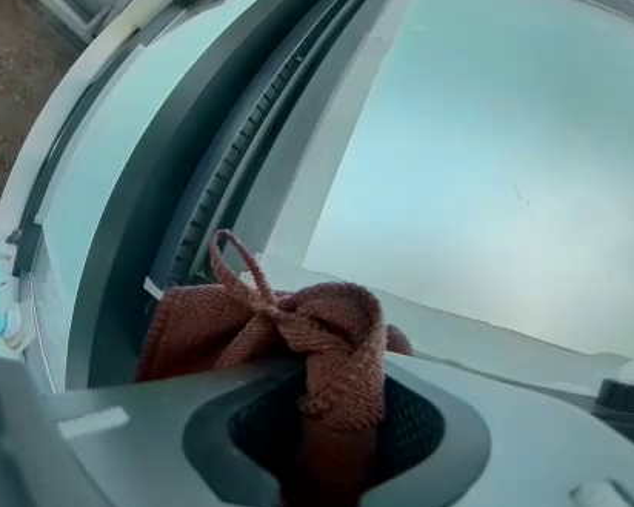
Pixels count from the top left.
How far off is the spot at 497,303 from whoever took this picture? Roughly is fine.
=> 15 cm
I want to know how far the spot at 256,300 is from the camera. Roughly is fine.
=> 10 cm
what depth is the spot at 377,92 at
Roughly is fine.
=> 24 cm
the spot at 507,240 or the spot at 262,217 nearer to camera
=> The spot at 507,240
